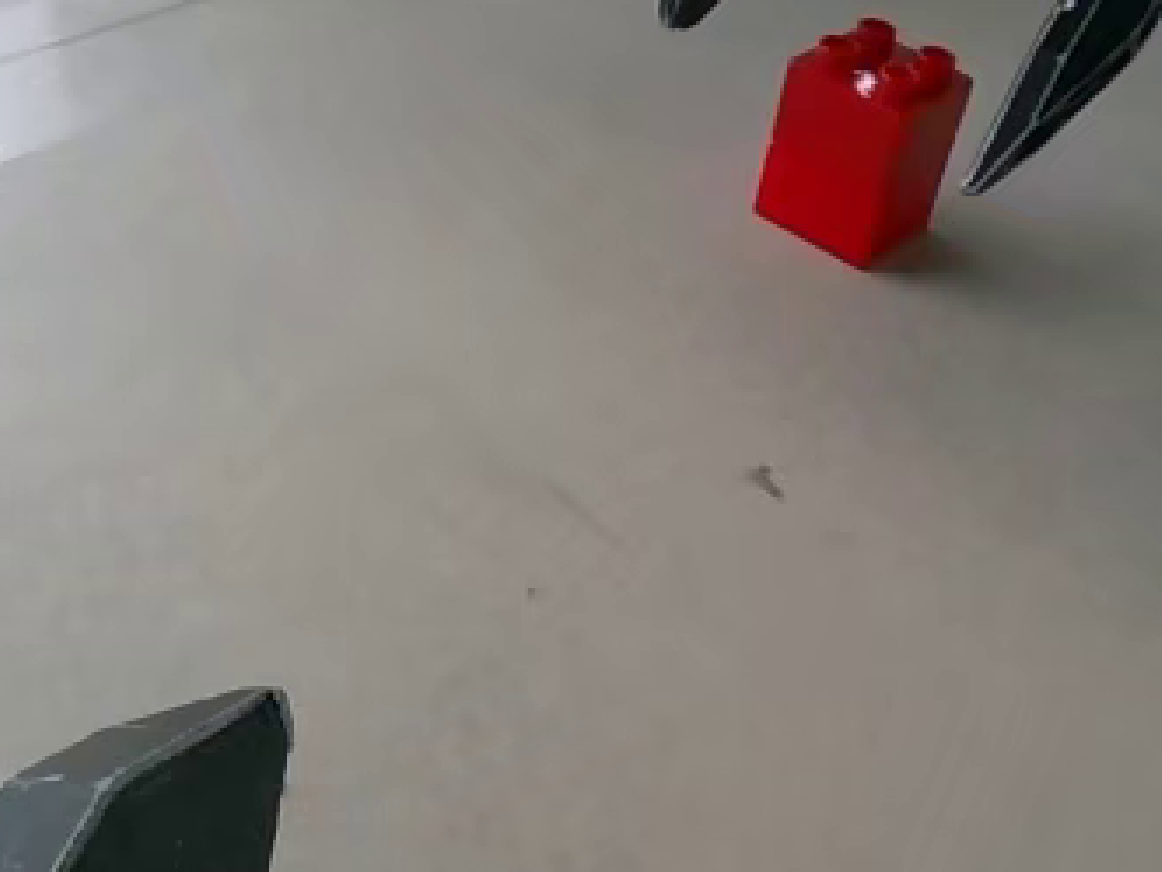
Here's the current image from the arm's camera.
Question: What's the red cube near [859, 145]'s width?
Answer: 4 cm.

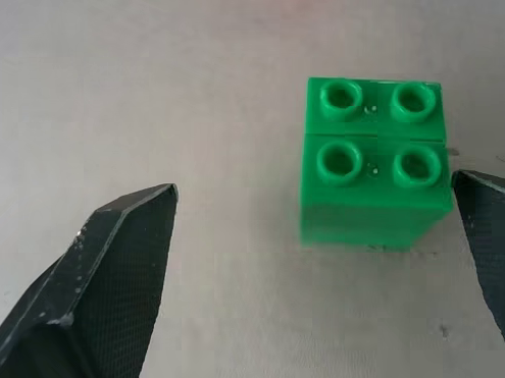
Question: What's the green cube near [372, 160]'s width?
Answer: 3 cm.

